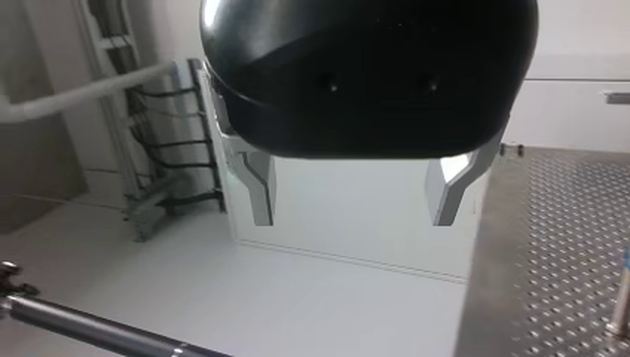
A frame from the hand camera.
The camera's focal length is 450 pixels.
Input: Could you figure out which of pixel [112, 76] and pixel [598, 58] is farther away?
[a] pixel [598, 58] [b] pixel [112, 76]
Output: [b]
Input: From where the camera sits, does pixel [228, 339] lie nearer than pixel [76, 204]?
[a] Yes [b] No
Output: [a]
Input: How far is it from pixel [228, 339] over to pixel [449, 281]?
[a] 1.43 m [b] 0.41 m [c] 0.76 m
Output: [c]
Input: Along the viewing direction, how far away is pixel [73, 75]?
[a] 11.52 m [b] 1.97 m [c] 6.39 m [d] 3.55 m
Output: [b]
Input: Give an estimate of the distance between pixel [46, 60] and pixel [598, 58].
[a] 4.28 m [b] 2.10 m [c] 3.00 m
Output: [b]
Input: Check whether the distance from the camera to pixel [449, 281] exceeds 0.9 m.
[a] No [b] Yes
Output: [b]
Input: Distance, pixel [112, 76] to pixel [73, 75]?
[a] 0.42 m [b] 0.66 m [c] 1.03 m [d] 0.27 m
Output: [d]
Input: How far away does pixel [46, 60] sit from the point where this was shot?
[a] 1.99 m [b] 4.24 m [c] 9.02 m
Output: [a]
